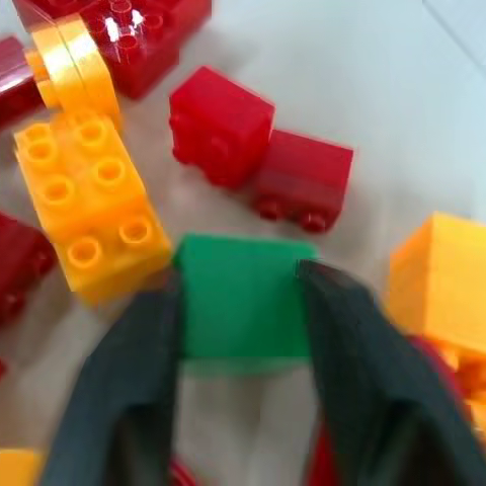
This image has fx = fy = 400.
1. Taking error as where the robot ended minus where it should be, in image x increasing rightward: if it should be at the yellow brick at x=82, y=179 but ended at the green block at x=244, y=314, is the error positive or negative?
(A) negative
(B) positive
B
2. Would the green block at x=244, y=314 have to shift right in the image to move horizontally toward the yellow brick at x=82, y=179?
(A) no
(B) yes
A
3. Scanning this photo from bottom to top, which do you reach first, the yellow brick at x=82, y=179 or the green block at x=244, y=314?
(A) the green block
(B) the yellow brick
A
